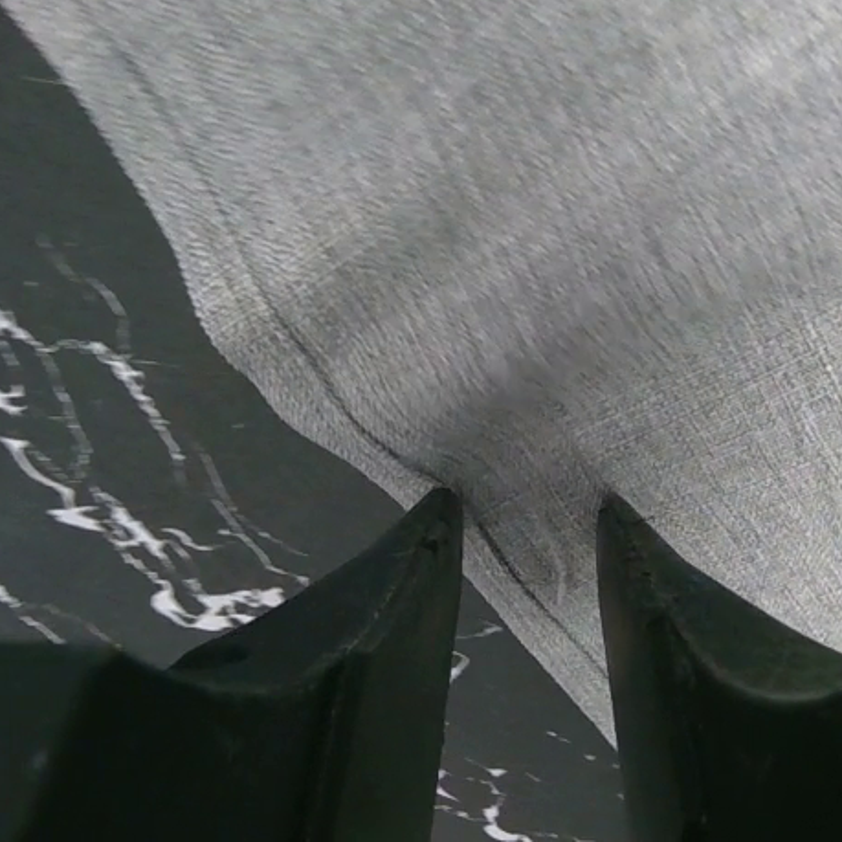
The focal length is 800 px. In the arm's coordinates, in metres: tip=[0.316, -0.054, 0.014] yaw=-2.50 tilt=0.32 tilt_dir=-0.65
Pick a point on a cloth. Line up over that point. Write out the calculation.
Cloth: pixel (819, 254)
Spot straight below the gripper: (525, 498)
Error right in the image ≈ 0.044 m
Error up in the image ≈ 0.051 m
Image right, in the arm's axes = (cos(yaw), sin(yaw)) = (cos(-2.50), sin(-2.50)) = (-0.801, -0.598)
Image up, in the arm's axes = (-sin(yaw), cos(yaw)) = (0.598, -0.801)
Move = error right × image right + error up × image up = 0.044 × (-0.801, -0.598) + 0.051 × (0.598, -0.801) = (-0.005, -0.067) m
New position = tip + move = (0.316, -0.054) + (-0.005, -0.067) = (0.311, -0.121) m
Distance to move = √((-0.005)² + (-0.067)²) = 0.067 m
Lined up before moving (within 0.02 m)? 0.067 ≥ 0.02, so no
